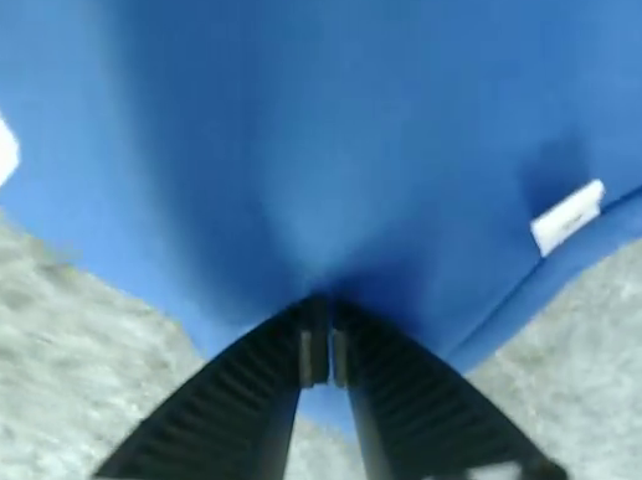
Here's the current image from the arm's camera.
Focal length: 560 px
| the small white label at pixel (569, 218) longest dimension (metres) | 0.019 |
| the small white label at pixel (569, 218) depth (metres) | 0.123 |
